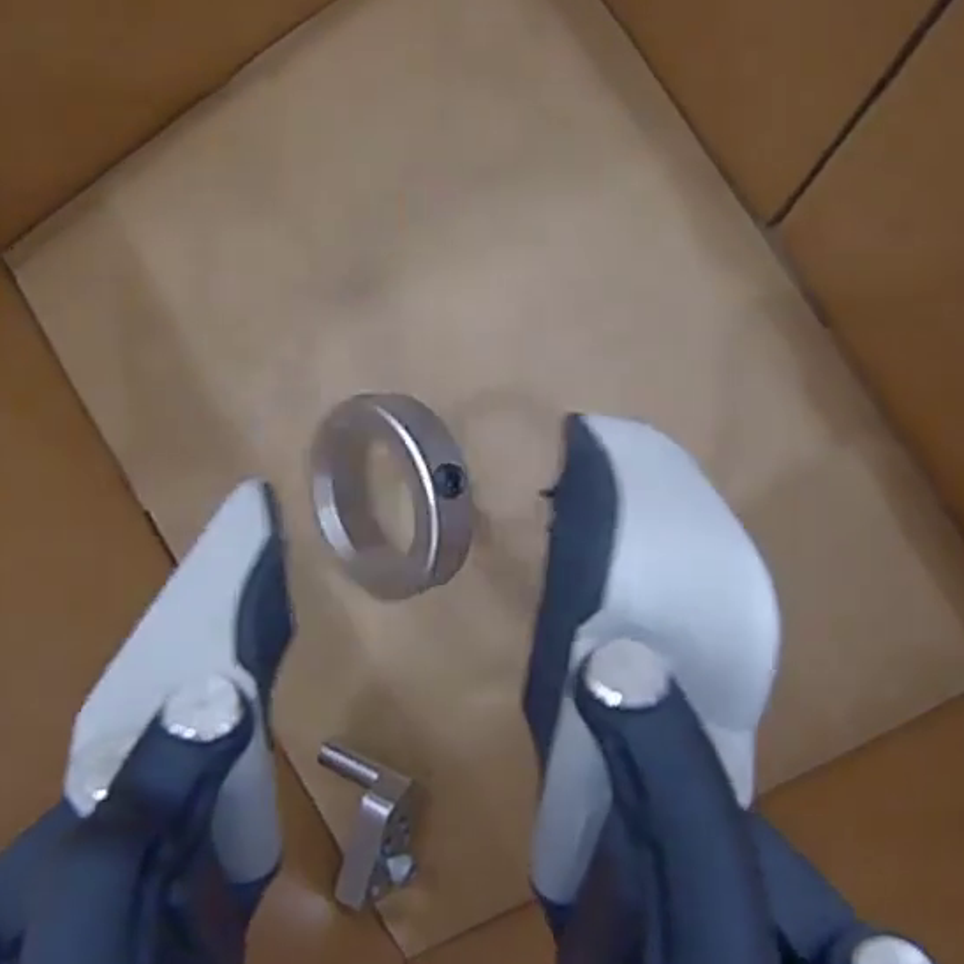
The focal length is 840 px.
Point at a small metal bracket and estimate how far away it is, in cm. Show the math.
Pixel: (379, 855)
Endpoints: (366, 758), (384, 893)
Size in the image = √((384 - 366)² + (893 - 758)²) = 136 px
Physical size ≈ 4.3 cm
Depth = focal length × physical size / size in the image = 840 × 4.3 / 136 = 26.6 cm
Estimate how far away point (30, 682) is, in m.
0.200
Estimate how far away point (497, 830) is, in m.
0.272
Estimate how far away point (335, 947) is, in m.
0.252
